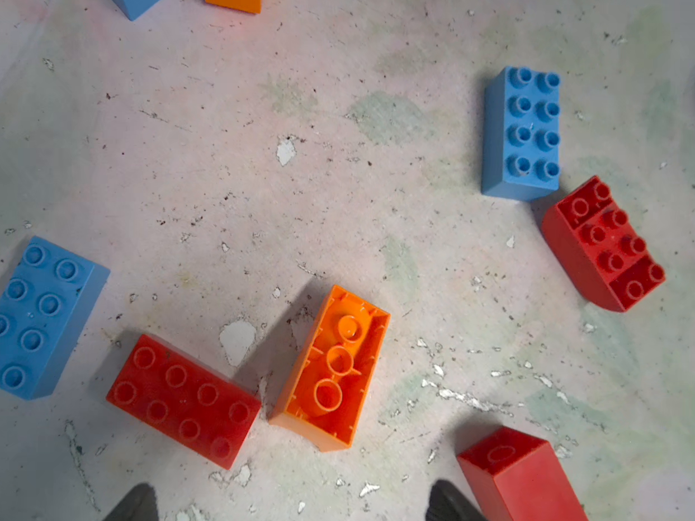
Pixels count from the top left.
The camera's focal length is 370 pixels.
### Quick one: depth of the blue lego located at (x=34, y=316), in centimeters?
Approx. 16.9 cm

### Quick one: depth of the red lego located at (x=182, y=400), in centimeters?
Approx. 16.9 cm

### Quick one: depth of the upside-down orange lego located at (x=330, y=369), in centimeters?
Approx. 16.8 cm

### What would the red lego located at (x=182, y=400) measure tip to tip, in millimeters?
Approx. 63 mm

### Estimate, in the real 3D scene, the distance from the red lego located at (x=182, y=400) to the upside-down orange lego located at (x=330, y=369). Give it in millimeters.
Approx. 68 mm

